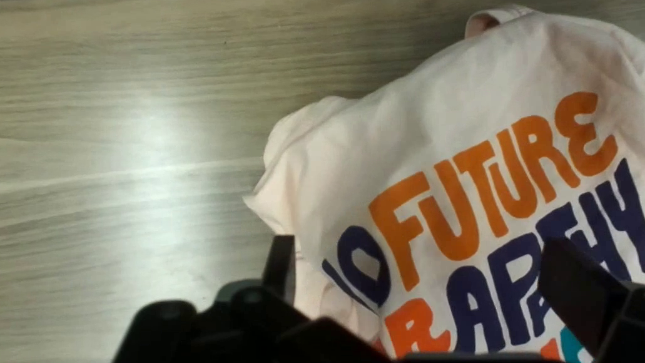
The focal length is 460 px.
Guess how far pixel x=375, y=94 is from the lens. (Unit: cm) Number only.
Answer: 22.6
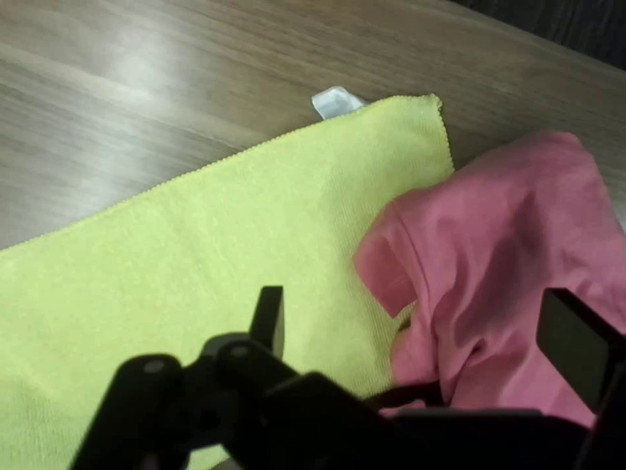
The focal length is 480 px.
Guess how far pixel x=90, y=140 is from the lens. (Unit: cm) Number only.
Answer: 26.7
